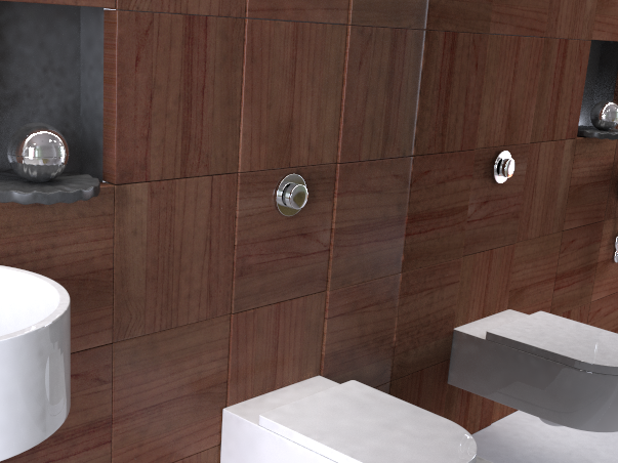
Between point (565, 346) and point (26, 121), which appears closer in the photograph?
point (26, 121)

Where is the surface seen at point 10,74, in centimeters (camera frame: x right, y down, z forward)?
(-54, -28, 165)

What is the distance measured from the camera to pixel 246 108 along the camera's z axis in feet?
6.30

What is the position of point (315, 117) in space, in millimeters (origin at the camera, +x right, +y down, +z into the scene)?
(14, -259, 2084)

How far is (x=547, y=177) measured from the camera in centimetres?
213

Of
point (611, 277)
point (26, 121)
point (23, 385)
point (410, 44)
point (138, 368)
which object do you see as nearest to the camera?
point (23, 385)

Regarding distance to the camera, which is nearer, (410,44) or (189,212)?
(189,212)

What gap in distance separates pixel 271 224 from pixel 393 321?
587mm

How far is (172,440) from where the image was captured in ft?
6.44

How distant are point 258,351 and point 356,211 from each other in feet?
1.41

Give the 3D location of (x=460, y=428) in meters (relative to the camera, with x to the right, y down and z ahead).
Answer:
(0.33, 0.43, 1.98)

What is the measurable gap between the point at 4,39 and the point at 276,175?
2.14ft

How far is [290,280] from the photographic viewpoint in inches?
84.2

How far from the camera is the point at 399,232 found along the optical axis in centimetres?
241

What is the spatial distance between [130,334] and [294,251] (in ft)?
1.56

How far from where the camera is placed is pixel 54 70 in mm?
1709

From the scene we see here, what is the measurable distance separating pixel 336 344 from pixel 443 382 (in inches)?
12.7

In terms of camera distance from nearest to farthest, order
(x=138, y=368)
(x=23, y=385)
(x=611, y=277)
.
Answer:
(x=23, y=385)
(x=138, y=368)
(x=611, y=277)

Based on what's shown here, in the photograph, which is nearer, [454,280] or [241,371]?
[241,371]

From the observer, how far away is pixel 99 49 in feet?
5.57

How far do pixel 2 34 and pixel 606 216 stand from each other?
1315 millimetres

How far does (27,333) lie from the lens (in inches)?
45.9

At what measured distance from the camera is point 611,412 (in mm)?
2085
